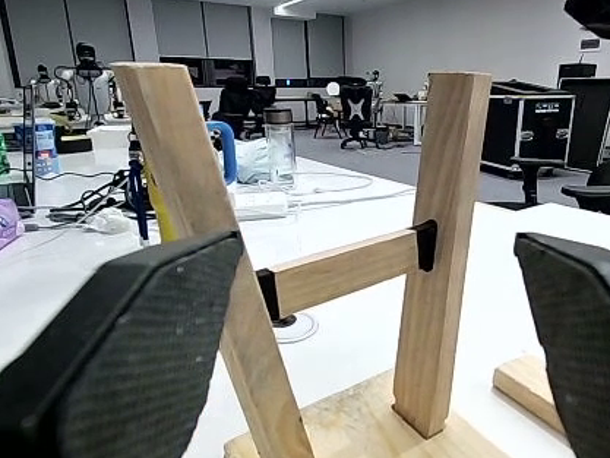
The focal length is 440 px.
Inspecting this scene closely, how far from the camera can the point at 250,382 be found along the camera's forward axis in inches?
8.01

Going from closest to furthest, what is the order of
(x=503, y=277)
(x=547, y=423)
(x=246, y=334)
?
(x=246, y=334) < (x=547, y=423) < (x=503, y=277)

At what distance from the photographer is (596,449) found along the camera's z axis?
64mm

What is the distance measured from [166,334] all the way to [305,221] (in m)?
0.71

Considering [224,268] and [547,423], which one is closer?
[224,268]

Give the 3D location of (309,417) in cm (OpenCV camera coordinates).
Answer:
(0.4, 11.9, 28.8)

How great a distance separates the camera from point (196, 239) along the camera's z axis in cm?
8.8

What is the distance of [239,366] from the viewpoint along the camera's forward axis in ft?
0.66

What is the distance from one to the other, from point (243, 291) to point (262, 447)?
85 mm

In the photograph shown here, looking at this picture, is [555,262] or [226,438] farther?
[226,438]

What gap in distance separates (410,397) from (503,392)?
93 mm

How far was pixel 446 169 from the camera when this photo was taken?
0.819ft

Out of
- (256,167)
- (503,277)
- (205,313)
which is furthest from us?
(256,167)

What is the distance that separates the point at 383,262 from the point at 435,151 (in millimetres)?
76

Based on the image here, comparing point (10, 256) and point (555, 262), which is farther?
point (10, 256)

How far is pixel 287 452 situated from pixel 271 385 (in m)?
0.04

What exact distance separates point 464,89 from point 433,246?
0.304 feet

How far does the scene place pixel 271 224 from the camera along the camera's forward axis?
779 mm

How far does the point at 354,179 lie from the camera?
1.10 m

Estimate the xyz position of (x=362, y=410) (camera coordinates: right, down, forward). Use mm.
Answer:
(37, 117, 288)

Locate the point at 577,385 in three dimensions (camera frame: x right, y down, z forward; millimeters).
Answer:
(45, 26, 69)

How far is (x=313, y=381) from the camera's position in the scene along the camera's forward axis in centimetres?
35.7

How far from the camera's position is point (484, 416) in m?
0.30
